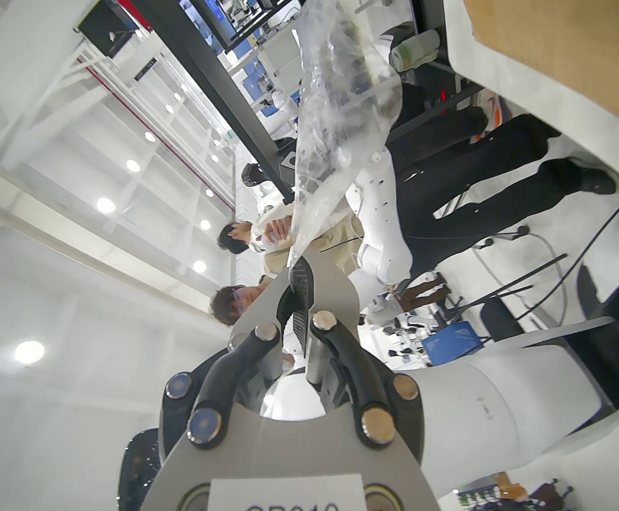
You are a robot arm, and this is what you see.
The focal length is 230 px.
### From the camera, how far is the point at [510, 356] (metres)?
0.425m

### Guess how far the point at [140, 59] is from the lens. [metres]
3.631m

### If I'm looking through this camera, how far away is the point at [428, 221] (metres)?
0.904m

### Can you tell how far the point at [546, 183] is from the camera (metres)?
0.794m

### Find the distance between the point at [543, 365] and the camera. [metres]
0.387m

### Judging by depth only, is the point at [480, 36] nearer to the viewer than the point at [300, 467]? Answer yes or no.
no

